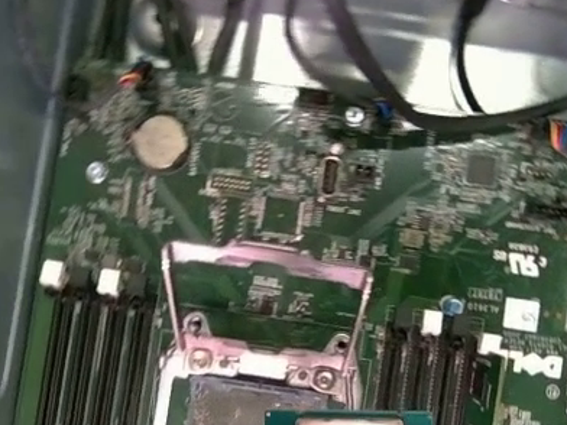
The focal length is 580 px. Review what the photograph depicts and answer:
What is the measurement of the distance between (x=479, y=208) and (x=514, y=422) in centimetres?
8.3

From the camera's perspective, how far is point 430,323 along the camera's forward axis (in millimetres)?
196

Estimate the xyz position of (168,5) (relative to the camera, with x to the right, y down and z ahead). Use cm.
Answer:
(-4.6, -8.4, 24.0)

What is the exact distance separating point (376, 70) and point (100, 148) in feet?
0.365

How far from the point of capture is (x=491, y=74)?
23.6 centimetres

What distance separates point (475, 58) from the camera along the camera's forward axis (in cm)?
23.7

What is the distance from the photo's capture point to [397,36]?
9.47 inches

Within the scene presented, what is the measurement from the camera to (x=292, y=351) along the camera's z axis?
0.666 ft

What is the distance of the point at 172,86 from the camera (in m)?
0.229

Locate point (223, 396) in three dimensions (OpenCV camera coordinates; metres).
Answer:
(-0.022, 0.069, 0.211)

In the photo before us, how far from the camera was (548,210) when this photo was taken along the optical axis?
0.694 feet

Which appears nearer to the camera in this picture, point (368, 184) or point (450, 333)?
point (450, 333)

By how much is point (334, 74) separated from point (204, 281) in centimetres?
9.9

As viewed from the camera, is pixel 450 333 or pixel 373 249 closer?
pixel 450 333

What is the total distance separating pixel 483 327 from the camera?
0.212m

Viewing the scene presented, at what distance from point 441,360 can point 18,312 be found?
15.7 centimetres
